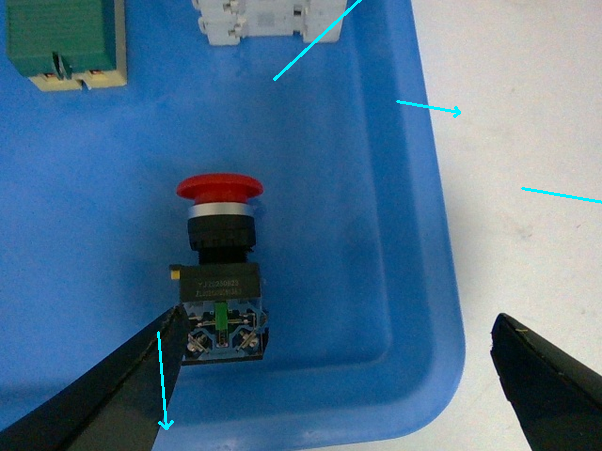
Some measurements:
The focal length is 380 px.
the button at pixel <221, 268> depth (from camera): 15 centimetres
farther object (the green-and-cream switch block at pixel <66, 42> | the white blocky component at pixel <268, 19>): the white blocky component
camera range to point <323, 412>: 15 centimetres
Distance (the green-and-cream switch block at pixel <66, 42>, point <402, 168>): 16 centimetres
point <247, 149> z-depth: 20 centimetres
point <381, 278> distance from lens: 19 centimetres
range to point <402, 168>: 17 centimetres
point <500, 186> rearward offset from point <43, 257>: 3 centimetres
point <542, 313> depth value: 19 centimetres
